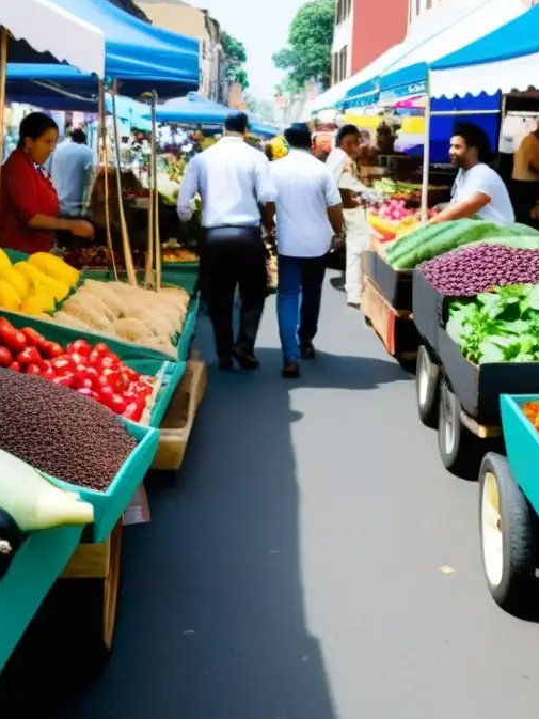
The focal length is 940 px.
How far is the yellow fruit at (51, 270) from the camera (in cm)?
606.2
